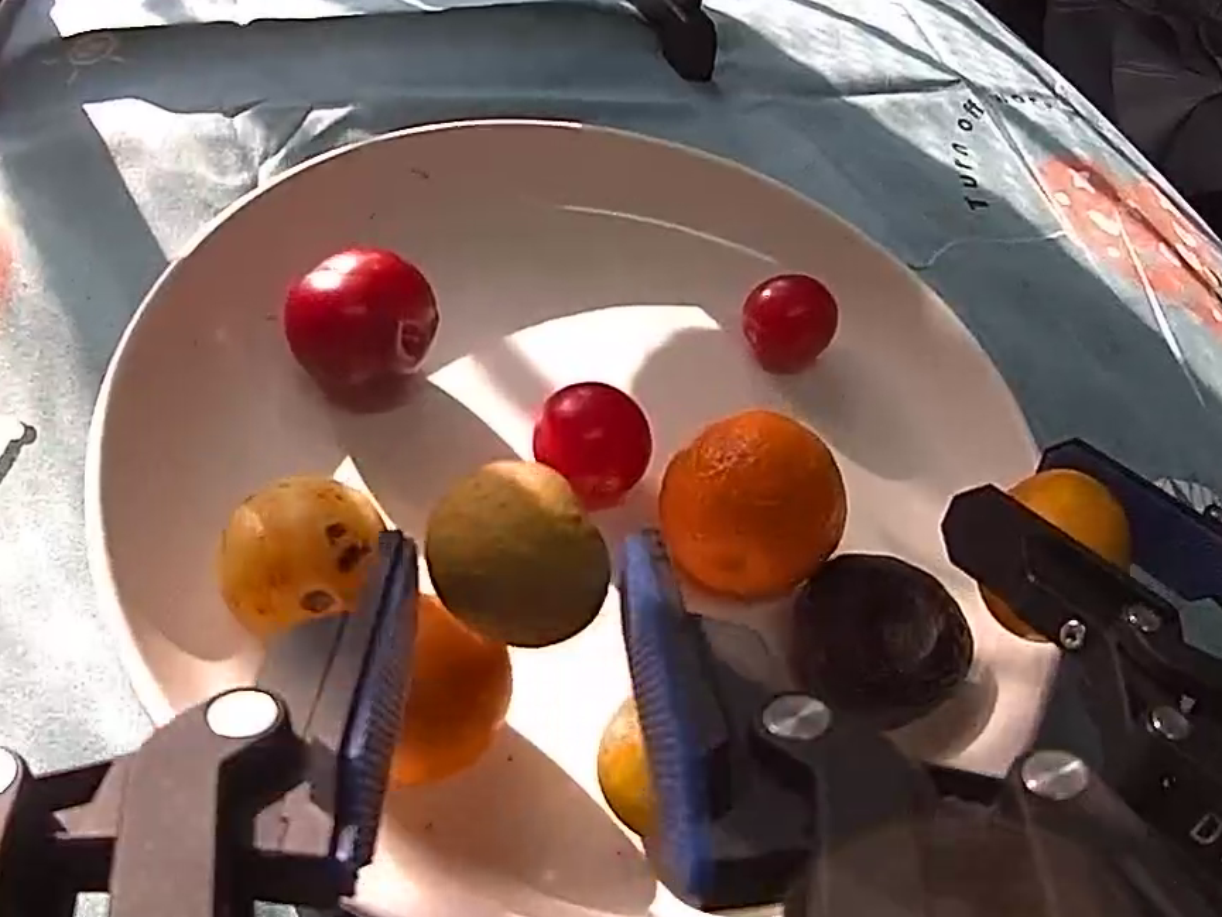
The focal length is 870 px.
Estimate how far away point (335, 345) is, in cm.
21.7
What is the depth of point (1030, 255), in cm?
33.5
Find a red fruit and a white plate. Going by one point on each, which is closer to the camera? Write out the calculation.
Red fruit: at (588, 433), depth ≈ 21.3 cm
White plate: at (572, 255), depth ≈ 28.5 cm
Depths: 21.3 < 28.5
Closer: red fruit
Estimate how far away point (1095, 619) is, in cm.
11.9
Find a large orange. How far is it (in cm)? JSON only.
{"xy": [753, 496], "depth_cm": 18.8}
